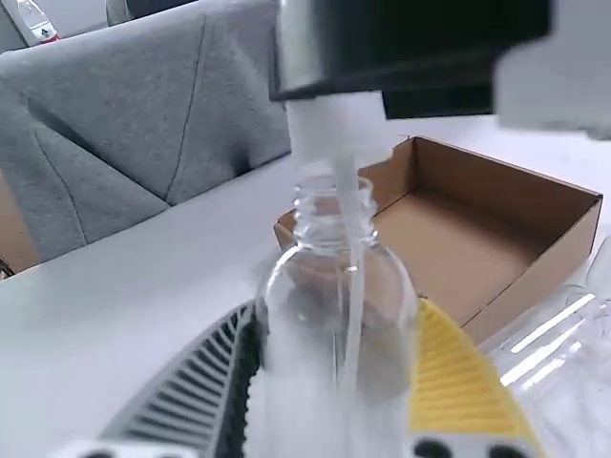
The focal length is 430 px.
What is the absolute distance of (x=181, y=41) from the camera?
15.38 inches

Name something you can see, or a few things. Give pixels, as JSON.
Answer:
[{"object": "clear bottle", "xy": [325, 329]}]

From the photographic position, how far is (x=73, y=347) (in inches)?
13.33

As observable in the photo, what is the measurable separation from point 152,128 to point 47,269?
0.555 ft

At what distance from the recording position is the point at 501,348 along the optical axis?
0.24 meters

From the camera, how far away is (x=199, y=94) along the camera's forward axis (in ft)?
1.40

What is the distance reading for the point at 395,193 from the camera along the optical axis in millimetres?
390

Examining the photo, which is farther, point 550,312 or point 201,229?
point 201,229

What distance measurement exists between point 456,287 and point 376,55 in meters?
0.27

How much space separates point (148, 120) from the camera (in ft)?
1.39

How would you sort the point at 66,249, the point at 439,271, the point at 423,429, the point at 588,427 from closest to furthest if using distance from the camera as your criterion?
the point at 423,429, the point at 588,427, the point at 439,271, the point at 66,249

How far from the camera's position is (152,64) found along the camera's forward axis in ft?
1.29

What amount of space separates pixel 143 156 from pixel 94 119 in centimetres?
5.9

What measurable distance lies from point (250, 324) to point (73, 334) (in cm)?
29.2

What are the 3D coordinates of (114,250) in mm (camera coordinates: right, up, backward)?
(-179, -26, -427)

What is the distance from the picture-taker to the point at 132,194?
0.46 metres

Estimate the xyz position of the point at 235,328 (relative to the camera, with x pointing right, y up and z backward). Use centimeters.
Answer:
(-1.6, -2.7, -11.2)

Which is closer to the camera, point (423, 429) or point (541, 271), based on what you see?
point (423, 429)
